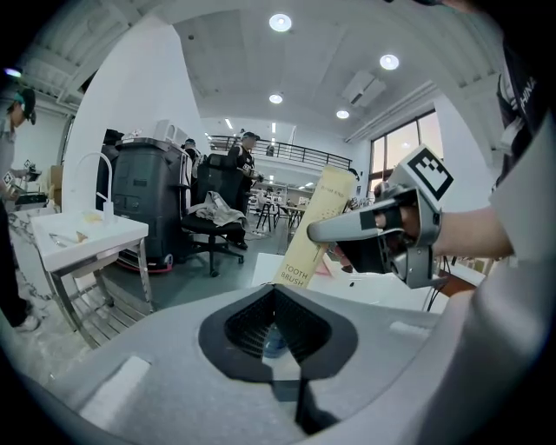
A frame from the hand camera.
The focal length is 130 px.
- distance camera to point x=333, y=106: 427 cm
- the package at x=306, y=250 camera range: 16 cm
